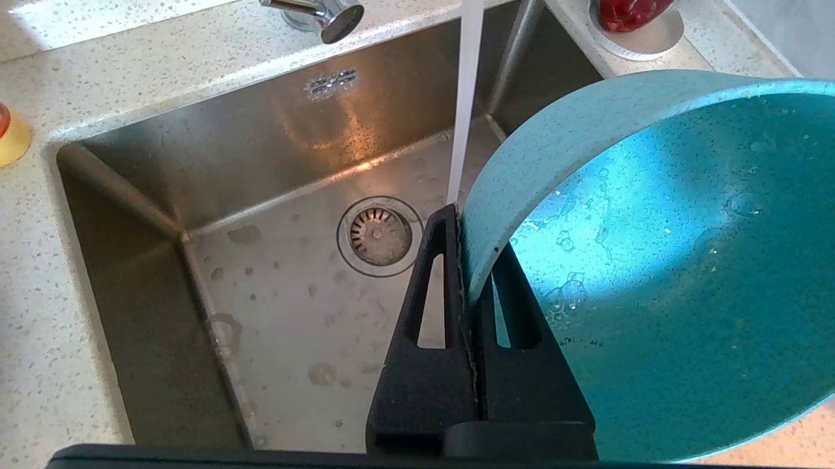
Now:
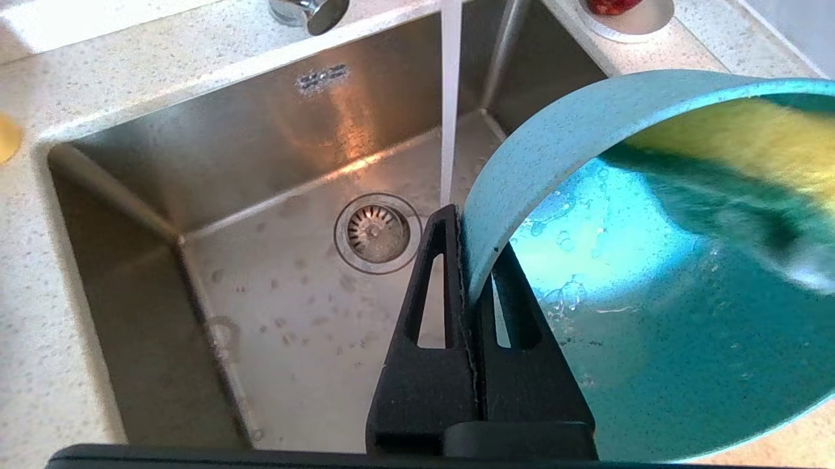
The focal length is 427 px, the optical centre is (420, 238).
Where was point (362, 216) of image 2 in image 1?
[365, 218]
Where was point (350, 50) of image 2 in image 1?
[361, 56]
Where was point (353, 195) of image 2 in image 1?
[357, 197]
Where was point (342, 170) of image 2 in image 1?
[346, 172]
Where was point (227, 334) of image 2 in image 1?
[228, 332]
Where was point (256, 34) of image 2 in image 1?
[267, 37]
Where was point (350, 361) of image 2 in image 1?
[349, 362]
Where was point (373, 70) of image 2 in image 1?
[383, 76]
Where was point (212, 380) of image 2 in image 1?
[214, 378]
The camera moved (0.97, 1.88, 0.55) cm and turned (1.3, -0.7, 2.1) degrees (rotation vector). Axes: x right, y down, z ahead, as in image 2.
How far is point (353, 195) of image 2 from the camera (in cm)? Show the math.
Match in image 1: (357, 197)
Lens distortion: small
With the camera's turn undone = (357, 197) rotated by (-1.3, 0.7, -2.1) degrees = (361, 209)
Shift in y = 209 - 195 = 14 px
Pixels from centre = 209 - 238 = -29 px
Depth = (focal length × move down - pixels from centre × move ahead) / shift = (427 × 1.88 - (-29) × 0.55) / 14 = (802.76 - (-15.95)) / 14 = 818.71 / 14 = 58.5 cm
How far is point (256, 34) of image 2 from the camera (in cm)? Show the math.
Match in image 1: (267, 37)
Lens distortion: small
With the camera's turn undone = (267, 37) rotated by (-1.3, 0.7, -2.1) degrees = (267, 55)
Shift in y = 55 - 34 = 21 px
Pixels from centre = 55 - 238 = -183 px
Depth = (focal length × move down - pixels from centre × move ahead) / shift = (427 × 1.88 - (-183) × 0.55) / 21 = (802.76 - (-100.65)) / 21 = 903.41 / 21 = 43.0 cm
